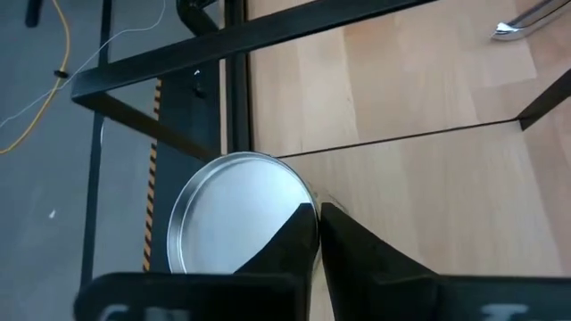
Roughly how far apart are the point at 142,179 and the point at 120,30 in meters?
1.00

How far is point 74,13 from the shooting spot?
1917 mm

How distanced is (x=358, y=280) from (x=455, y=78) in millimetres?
236

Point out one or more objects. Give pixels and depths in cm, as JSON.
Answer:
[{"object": "can", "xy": [227, 214], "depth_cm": 11.8}]

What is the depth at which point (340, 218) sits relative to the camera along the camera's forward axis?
0.09m

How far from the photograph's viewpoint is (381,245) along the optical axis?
0.07 m

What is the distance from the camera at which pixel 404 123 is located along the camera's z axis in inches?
9.60

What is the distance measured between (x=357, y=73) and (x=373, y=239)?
8.75 inches

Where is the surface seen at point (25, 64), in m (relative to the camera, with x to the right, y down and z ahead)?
(-1.817, -0.686, 1.979)

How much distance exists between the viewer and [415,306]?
0.135 feet

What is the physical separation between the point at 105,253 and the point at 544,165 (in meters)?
1.56

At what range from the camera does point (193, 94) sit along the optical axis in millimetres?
749

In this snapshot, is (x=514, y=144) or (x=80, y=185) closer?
(x=514, y=144)

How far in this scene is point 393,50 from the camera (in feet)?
0.86

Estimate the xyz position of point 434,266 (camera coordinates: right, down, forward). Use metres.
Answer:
(0.089, 0.062, 0.174)

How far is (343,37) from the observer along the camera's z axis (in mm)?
279

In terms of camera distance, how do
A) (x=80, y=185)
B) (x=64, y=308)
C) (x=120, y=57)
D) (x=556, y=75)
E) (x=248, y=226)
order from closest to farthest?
(x=248, y=226) < (x=556, y=75) < (x=64, y=308) < (x=80, y=185) < (x=120, y=57)

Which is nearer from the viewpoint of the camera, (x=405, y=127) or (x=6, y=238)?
(x=405, y=127)
